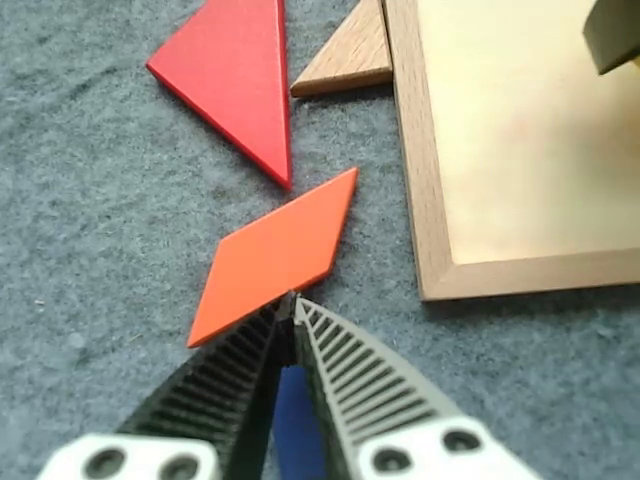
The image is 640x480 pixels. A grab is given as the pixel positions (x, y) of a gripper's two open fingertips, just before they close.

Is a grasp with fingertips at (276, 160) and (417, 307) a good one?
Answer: No

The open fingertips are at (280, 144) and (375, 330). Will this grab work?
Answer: No

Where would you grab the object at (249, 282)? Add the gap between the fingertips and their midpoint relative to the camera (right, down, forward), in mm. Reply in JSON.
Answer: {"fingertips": [[202, 239], [357, 277]], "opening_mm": 52, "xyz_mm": [-13, 6, 144]}

